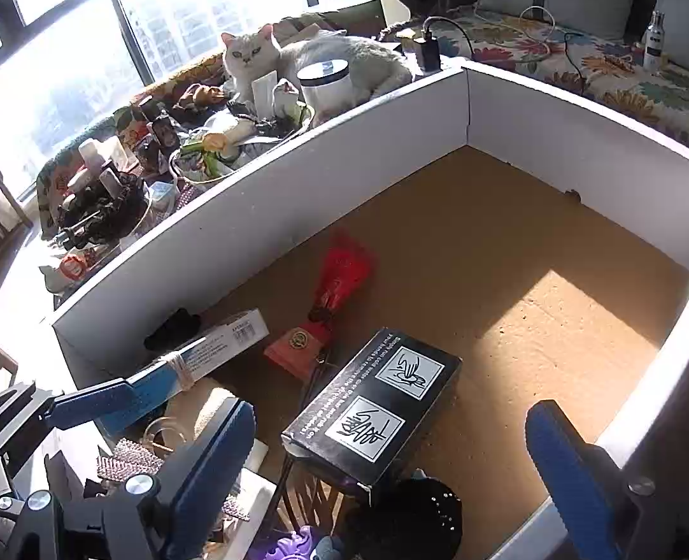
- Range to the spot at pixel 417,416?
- The range from the camera to the spot at pixel 417,416 is 19.6 cm.
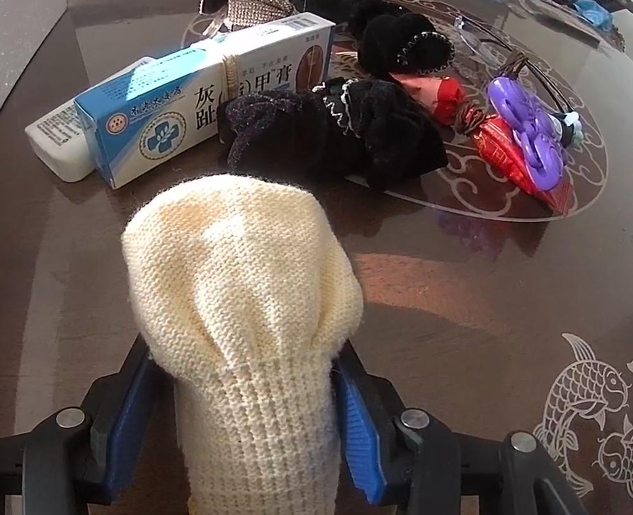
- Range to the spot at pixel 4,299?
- The range from the camera to the spot at pixel 4,299 is 11.8 cm.
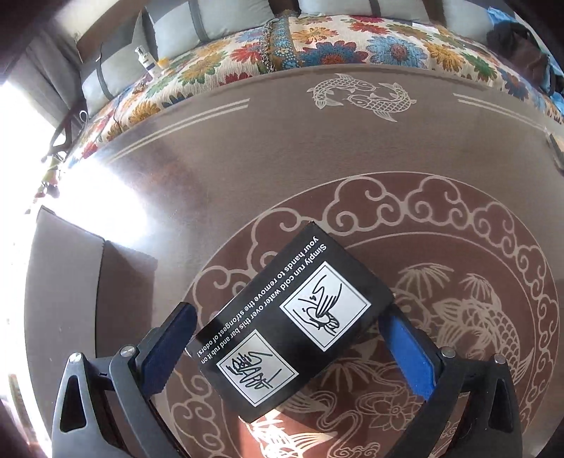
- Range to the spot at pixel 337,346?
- The range from the camera to the spot at pixel 337,346 is 8.5 cm.
